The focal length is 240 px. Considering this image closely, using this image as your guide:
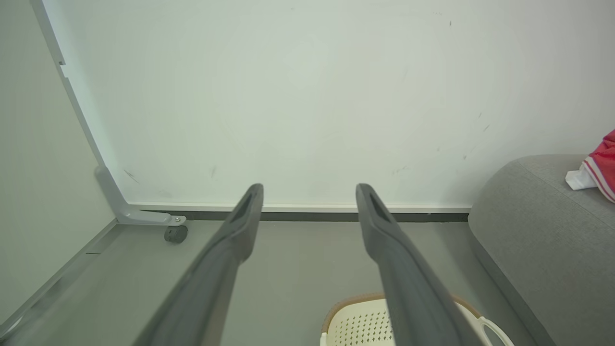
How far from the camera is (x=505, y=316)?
52.6 centimetres

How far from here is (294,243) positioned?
2.338ft

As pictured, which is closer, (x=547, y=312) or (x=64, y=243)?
(x=547, y=312)

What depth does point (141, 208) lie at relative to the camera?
28.43 inches

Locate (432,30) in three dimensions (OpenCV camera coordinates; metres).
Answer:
(0.275, -0.342, 0.508)

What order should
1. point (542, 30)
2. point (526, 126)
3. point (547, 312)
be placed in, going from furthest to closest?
point (526, 126) > point (542, 30) > point (547, 312)

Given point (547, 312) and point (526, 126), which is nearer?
point (547, 312)

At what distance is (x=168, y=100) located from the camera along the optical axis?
572 millimetres

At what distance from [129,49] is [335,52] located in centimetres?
47.8

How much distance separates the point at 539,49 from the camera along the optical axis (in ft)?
1.72

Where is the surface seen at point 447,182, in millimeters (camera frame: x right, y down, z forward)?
(429, 2, 717)

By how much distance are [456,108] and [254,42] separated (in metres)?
0.53

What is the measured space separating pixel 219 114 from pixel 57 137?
35.8cm

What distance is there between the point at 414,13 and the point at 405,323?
2.051ft

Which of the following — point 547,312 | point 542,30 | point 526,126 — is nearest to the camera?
point 547,312

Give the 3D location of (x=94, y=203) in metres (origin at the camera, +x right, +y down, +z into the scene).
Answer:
(-0.571, 0.057, 0.580)

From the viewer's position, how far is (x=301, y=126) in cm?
61.7

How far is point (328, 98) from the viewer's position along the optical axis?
58.1 cm

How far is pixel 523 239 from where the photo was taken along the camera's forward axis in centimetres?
46.8

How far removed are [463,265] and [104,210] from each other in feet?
3.38

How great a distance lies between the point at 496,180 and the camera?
0.56 meters

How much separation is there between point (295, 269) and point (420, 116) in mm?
534

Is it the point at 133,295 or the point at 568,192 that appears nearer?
the point at 568,192
